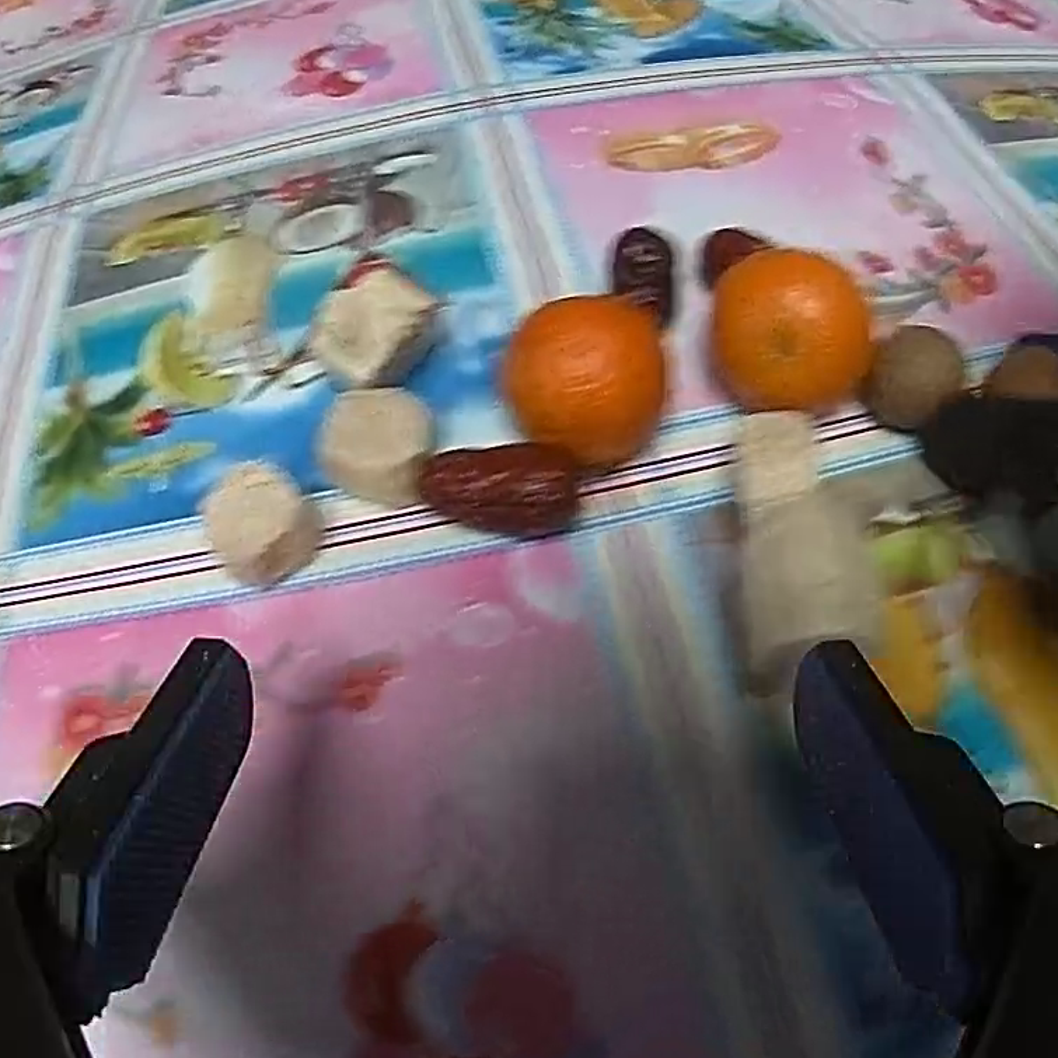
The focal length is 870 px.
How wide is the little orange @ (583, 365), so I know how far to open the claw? Around 0.031 meters.
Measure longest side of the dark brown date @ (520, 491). Around 0.029 meters.
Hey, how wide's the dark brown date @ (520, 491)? Around 0.016 meters.
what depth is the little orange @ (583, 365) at Around 0.156 meters.
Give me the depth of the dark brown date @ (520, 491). Around 0.156 meters.
